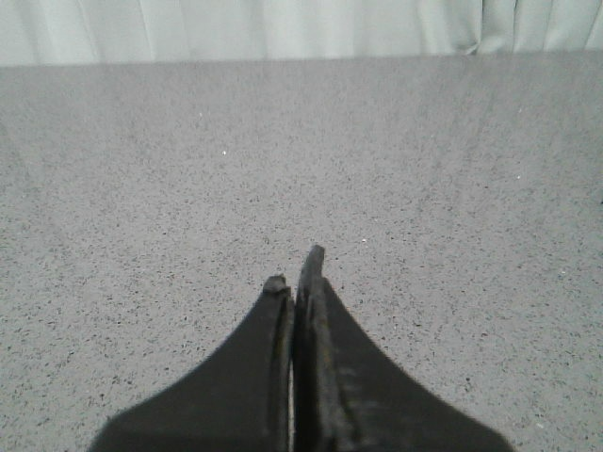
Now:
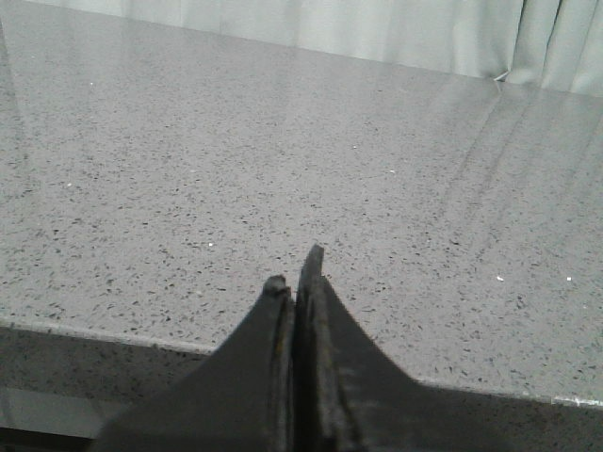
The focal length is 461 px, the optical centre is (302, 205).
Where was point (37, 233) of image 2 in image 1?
[88, 400]
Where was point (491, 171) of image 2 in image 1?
[454, 211]
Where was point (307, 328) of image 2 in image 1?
on the gripper
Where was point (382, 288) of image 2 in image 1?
hidden
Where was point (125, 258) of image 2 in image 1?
hidden
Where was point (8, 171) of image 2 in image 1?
[50, 332]
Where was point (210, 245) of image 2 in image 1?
hidden
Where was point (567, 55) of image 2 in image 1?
[536, 14]
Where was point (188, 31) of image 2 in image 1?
[162, 66]
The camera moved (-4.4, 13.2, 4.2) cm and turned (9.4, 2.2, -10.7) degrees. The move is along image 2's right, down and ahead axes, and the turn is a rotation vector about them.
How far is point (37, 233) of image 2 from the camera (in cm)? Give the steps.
In image 1: (88, 400)
Lens distortion: small
Without the rotation = (88, 400) rotated by (-9.4, -2.2, 10.7) degrees = (4, 450)
Disparity in y = 450 − 233 = 217 px
Pixels from centre = 450 − 205 = 245 px
Depth = (focal length × move down − pixels from centre × move ahead) / disparity = (461 × 13.2 − 245 × 4.2) / 217 = (6085.2 − 1029) / 217 = 5056.2 / 217 = 23.3 cm
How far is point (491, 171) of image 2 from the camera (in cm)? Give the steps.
In image 1: (454, 211)
Lens distortion: small
Without the rotation = (454, 211) rotated by (-9.4, -2.2, 10.7) degrees = (427, 314)
Disparity in y = 314 − 171 = 143 px
Pixels from centre = 314 − 205 = 109 px
Depth = (focal length × move down − pixels from centre × move ahead) / disparity = (461 × 13.2 − 109 × 4.2) / 143 = (6085.2 − 457.8) / 143 = 5627.4 / 143 = 39.4 cm
